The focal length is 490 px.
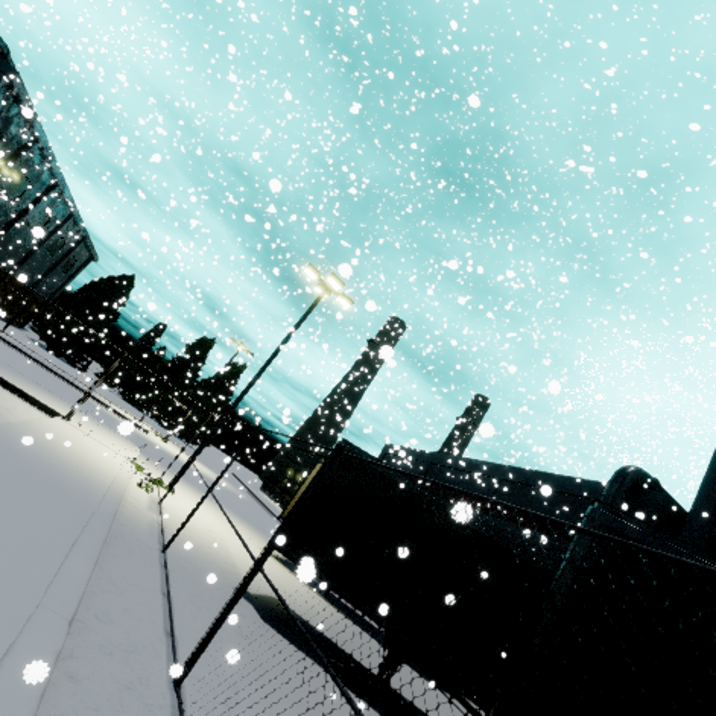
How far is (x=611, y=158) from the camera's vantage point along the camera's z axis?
1350 cm

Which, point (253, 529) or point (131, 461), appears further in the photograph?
point (253, 529)

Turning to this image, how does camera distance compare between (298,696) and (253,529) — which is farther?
(253,529)

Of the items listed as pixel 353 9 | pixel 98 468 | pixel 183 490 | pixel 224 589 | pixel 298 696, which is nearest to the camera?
pixel 298 696

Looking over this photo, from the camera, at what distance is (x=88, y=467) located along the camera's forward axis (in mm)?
12427

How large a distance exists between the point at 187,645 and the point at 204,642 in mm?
1337

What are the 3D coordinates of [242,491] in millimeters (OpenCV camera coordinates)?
(-10305, 12402, 45123)

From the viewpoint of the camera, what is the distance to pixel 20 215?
56.4 m

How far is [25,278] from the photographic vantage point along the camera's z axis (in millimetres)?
6513

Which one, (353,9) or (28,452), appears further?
(28,452)

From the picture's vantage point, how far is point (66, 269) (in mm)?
81377

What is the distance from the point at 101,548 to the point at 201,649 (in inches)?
116

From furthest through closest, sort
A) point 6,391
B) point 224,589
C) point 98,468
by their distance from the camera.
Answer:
point 6,391, point 98,468, point 224,589

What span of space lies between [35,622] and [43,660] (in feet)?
1.98

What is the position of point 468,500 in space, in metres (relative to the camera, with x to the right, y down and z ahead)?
(7.51, 9.64, 31.41)

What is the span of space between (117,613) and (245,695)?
6.12 ft

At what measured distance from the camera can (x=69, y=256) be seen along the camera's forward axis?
250 ft

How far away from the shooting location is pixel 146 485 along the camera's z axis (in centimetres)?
1468

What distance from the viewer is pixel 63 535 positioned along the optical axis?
702 centimetres

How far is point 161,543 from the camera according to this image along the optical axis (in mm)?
10483

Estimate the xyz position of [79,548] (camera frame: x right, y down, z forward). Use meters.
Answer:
(-3.69, 2.59, 6.82)

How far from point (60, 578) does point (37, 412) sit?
12.8m

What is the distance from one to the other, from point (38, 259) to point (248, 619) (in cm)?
7397
